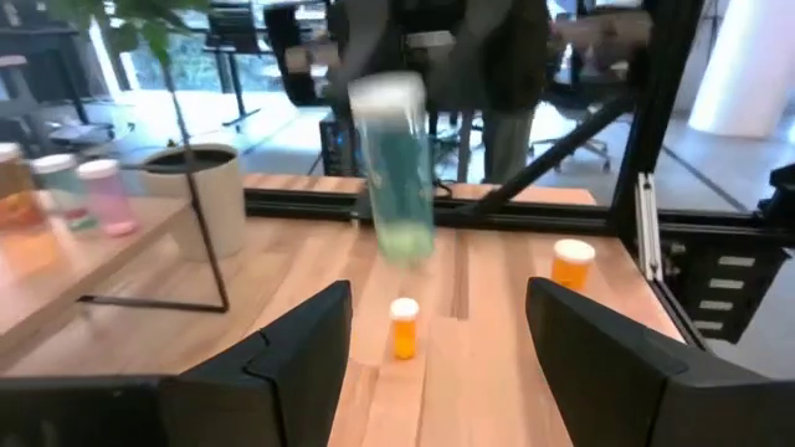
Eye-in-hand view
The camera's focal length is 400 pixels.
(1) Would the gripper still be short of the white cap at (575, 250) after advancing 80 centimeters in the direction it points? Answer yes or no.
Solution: no
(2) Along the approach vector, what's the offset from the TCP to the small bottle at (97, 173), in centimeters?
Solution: The small bottle at (97, 173): 22.1 centimeters.
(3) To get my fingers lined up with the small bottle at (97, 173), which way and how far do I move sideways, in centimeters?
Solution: Around 25.7 centimeters to the left.
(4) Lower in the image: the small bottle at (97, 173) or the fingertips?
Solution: In the image, the fingertips appear lower than the small bottle at (97, 173).
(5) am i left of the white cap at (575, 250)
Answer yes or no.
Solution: yes
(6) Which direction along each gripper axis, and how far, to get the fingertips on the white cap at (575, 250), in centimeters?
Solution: Go 19.4 centimeters to the right, 13.1 centimeters down and 33.9 centimeters forward.
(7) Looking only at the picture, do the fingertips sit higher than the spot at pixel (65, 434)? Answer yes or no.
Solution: Yes.
